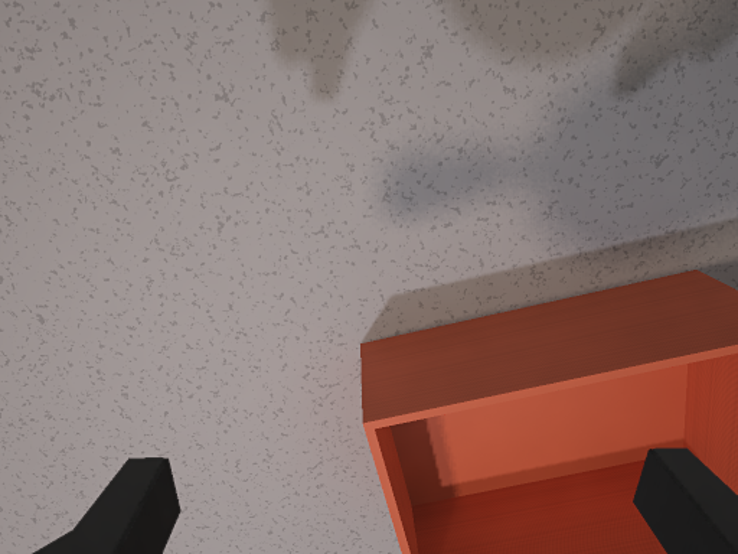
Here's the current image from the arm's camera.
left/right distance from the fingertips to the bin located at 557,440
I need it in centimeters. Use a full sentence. Lining my fingers up with the bin located at 557,440 takes a sideways move of 11.5 cm to the right.
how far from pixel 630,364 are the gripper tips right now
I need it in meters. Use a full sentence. From the end effector fingertips to pixel 630,364 it is 0.137 m.
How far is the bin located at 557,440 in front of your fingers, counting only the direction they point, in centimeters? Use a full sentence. Moving straight along its axis, the tool tip reaches the level of the bin located at 557,440 after 14.7 cm.
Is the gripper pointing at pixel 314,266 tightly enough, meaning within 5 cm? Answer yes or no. Yes
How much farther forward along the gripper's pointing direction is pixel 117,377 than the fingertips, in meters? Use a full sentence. To be level with pixel 117,377, the gripper must still advance 0.146 m.
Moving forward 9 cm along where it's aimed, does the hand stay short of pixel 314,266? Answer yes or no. Yes
